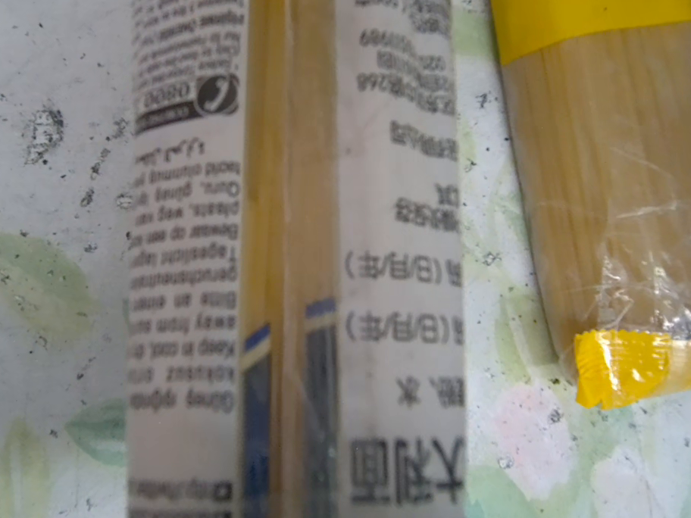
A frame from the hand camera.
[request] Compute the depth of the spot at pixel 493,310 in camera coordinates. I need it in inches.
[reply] 8.0 inches or so.
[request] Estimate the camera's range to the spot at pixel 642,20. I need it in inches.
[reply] Roughly 7.2 inches from the viewpoint.
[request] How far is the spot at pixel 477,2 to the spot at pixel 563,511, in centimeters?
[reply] About 18.6 centimeters apart.
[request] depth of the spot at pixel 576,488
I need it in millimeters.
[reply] Depth: 213 millimeters.
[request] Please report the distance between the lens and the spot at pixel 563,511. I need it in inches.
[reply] The depth is 8.3 inches.
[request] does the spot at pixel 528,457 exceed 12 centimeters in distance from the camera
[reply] yes
